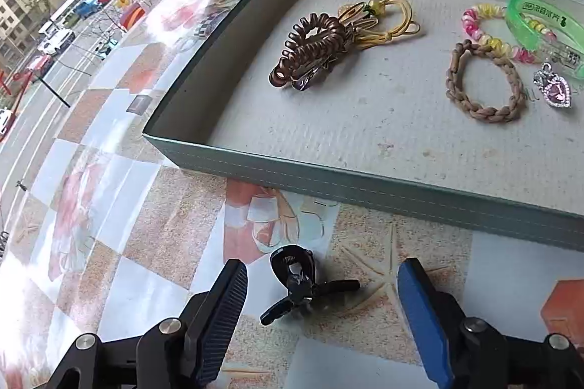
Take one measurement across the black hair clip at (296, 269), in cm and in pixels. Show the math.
Actual size ≈ 2.4 cm
Edges: (287, 245), (310, 302)
Size in the image = sqrt((310 - 287)^2 + (302 - 245)^2) = 61 px
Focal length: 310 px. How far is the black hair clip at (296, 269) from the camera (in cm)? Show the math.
Distance from the camera = focal length * actual size / size in the image = 310 * 2.4 / 61 = 12.2 cm
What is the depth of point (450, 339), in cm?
6.9
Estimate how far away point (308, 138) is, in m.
0.166
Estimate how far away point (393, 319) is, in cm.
11.8
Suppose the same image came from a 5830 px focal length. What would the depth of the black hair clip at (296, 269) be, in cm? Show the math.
Distance from the camera = focal length * actual size / size in the image = 5830 * 2.4 / 61 = 229.4 cm
